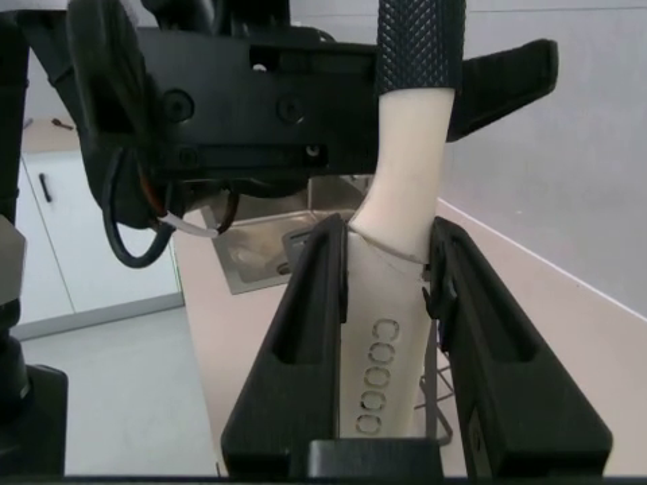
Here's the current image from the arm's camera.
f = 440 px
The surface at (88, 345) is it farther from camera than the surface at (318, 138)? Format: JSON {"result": true}
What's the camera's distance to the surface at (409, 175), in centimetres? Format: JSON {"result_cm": 10.8}
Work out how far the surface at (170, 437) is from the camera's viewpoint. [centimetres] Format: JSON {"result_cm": 131.0}
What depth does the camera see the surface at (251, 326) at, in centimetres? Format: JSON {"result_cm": 57.5}
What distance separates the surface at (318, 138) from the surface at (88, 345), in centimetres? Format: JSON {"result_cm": 185.5}
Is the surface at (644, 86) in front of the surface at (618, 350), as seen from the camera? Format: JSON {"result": false}
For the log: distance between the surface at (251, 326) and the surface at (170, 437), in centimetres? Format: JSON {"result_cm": 93.2}
